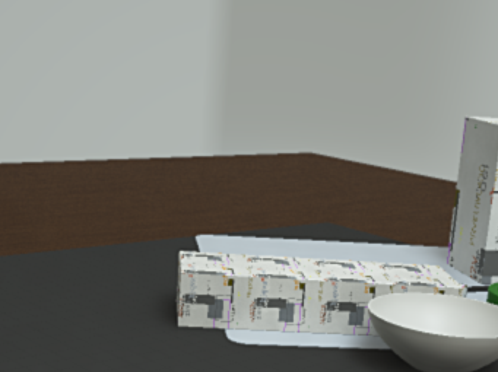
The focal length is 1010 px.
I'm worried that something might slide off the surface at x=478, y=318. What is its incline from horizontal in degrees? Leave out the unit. 58
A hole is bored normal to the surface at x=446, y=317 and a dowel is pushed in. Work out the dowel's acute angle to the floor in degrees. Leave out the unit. 37
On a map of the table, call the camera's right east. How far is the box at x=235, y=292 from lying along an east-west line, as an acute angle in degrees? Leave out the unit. 5
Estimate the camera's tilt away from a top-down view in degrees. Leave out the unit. 81
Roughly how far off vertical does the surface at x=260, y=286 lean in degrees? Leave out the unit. 0
